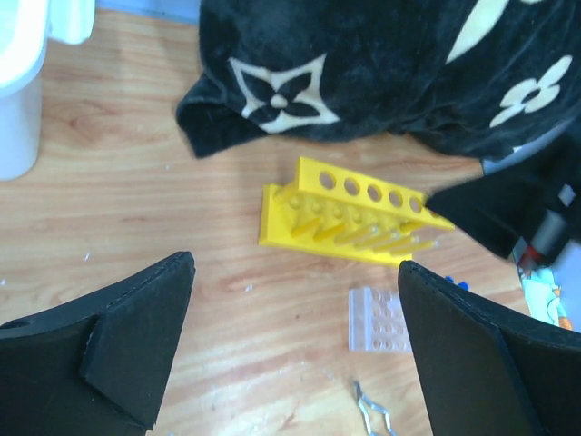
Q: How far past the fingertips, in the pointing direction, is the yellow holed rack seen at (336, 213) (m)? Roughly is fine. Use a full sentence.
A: In the gripper's forward direction, the gap from the tips to the yellow holed rack seen at (336, 213) measures 0.19 m.
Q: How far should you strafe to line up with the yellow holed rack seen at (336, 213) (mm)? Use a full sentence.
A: Measured sideways from the fingers, the position of the yellow holed rack seen at (336, 213) is 43 mm right.
